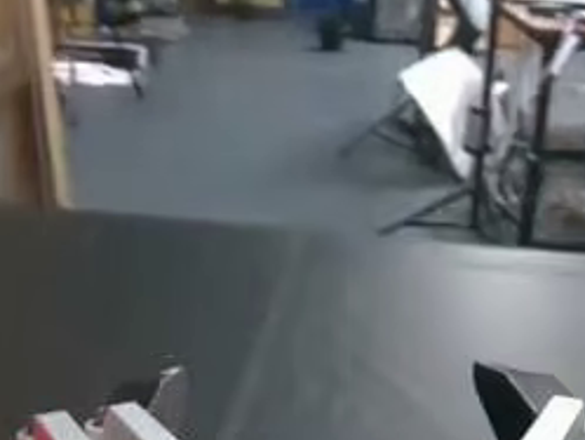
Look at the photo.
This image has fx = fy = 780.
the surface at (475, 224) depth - 2.390 metres.
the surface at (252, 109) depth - 4.131 metres.
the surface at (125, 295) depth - 0.530 metres.
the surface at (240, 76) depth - 4.842 metres.
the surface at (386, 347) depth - 0.479 metres.
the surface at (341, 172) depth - 3.229 metres.
